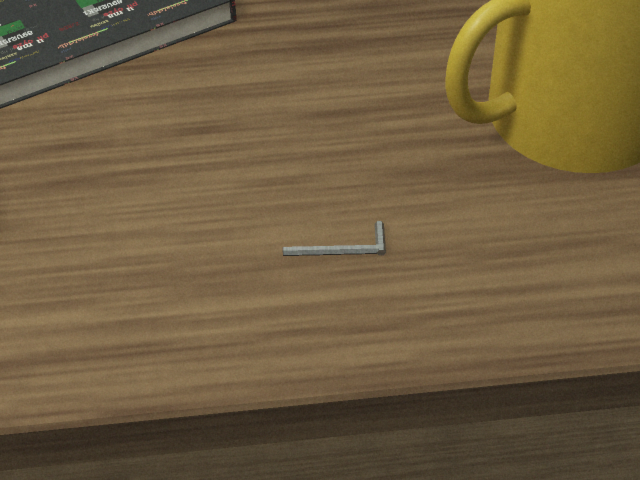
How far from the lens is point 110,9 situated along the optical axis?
61.2 cm

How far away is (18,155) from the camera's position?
0.561m

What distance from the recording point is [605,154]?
538 mm

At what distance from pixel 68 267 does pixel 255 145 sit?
11.0 cm

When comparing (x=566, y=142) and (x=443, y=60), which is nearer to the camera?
(x=566, y=142)

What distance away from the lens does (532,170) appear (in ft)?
1.800

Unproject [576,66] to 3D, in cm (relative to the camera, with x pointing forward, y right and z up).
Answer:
(50.3, 11.0, 7.5)

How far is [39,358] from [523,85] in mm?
244

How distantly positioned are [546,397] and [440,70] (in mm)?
194

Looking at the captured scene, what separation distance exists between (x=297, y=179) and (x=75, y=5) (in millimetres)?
166

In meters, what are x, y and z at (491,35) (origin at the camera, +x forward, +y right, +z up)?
(0.616, 0.090, 0.108)

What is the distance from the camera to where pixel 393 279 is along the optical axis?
1.660 feet

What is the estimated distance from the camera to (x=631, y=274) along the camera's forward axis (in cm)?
50.6

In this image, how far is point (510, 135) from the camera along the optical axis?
556 millimetres

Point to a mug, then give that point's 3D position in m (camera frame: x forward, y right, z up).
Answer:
(557, 80), at (0.513, 0.104, 0.070)

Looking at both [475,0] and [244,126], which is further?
[475,0]

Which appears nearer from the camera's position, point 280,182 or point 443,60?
point 280,182

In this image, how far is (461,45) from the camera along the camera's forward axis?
1.632ft
